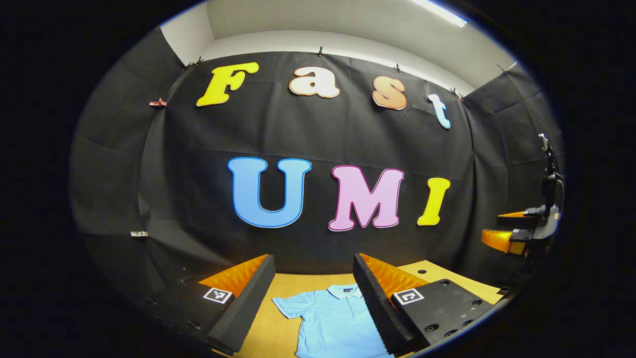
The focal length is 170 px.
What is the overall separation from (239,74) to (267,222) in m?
0.85

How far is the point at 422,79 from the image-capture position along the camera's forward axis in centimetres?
76.7

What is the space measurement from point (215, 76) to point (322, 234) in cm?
110.9

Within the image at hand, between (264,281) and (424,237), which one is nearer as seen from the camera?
(264,281)

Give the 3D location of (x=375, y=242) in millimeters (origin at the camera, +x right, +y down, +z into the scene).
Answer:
(278, 347, 719)

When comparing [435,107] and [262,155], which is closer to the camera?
[262,155]

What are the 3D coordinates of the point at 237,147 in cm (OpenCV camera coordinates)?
(-32.7, -14.9, 61.4)

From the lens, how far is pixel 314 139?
659 millimetres

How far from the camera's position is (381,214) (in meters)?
0.70

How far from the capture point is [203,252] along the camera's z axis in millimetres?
599

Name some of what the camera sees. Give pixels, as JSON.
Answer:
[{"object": "light blue shirt", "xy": [337, 324]}]

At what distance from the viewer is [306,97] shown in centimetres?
68.0

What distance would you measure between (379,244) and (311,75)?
1033mm

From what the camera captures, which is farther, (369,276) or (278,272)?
(278,272)

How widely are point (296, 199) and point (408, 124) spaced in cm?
68.8

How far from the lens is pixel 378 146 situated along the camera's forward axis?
69.5cm

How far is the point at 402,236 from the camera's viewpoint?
0.73 metres

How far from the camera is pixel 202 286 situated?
0.06 m
